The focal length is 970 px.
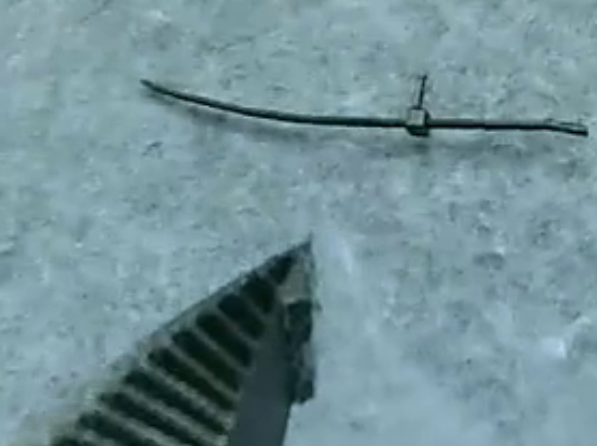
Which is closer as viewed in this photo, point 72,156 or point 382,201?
point 382,201

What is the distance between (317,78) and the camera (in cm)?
21.4

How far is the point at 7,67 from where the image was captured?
26.2 cm

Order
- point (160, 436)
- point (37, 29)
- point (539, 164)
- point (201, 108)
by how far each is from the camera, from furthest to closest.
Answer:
point (37, 29), point (201, 108), point (539, 164), point (160, 436)

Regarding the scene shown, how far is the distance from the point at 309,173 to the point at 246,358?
0.332ft

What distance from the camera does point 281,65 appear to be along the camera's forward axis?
0.722 ft

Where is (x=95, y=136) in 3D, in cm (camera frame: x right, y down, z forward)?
(-5.0, -2.1, 24.1)

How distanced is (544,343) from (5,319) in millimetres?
130

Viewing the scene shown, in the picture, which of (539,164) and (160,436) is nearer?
(160,436)

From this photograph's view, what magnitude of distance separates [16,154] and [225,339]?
0.511 ft

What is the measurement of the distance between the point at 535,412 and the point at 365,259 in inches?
1.77

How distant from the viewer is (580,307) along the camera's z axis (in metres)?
0.175

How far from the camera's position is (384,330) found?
0.631 ft

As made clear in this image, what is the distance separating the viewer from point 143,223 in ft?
0.746

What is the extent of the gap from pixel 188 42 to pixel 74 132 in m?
0.037

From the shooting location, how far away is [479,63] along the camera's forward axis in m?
0.196

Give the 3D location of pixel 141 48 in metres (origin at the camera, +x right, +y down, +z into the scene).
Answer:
(-0.039, -0.043, 0.242)

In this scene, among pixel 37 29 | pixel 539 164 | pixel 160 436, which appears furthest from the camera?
pixel 37 29

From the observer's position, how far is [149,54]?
240mm

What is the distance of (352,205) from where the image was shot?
202mm

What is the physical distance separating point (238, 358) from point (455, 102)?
0.102 m

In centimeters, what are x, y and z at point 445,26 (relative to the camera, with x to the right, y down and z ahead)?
(3.1, -4.1, 20.2)

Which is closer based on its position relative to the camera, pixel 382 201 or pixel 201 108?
pixel 382 201
